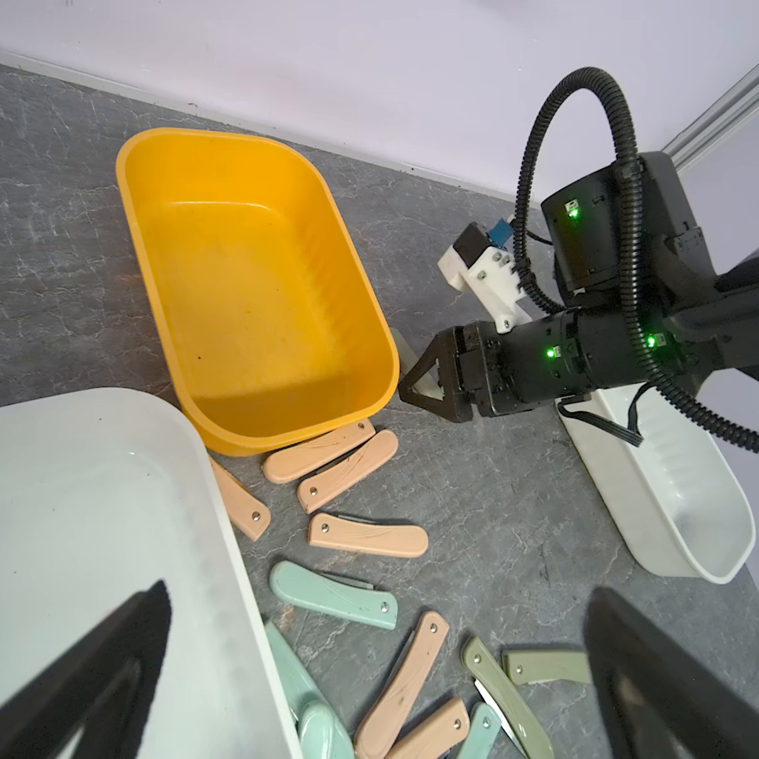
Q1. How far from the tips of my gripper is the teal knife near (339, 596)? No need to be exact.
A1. Looks like 23 centimeters.

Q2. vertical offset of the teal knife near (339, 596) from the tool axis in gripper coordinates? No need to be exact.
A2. You'd move 18 centimeters down.

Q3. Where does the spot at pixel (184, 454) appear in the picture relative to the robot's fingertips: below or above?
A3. The spot at pixel (184, 454) appears above the robot's fingertips in the picture.

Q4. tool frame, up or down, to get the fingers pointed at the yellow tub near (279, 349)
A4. The gripper should go down.

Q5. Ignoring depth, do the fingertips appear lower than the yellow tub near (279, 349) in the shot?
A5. Yes.

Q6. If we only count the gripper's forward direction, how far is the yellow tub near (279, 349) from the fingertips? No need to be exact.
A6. Approximately 27 centimeters.

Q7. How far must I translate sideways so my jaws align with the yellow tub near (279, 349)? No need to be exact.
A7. I'd say 7 centimeters to the left.

